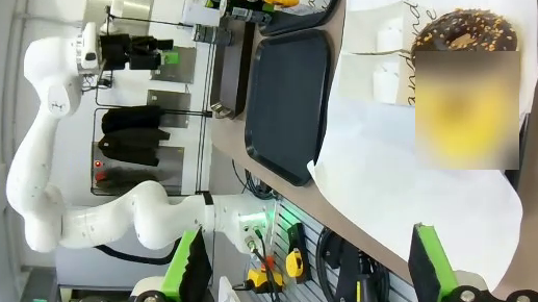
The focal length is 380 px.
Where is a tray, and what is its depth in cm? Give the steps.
Location: (285, 119)
Endpoints: (280, 176), (295, 33)
Size in pixels = sqrt((295 - 280)^2 + (176 - 33)^2) = 144 px
Actual size ≈ 26.9 cm
Distance from the camera = focal length * actual size / size in pixels = 380 * 26.9 / 144 = 71.0 cm
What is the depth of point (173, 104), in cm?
372.1
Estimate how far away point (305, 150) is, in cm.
63.4
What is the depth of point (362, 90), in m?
0.460
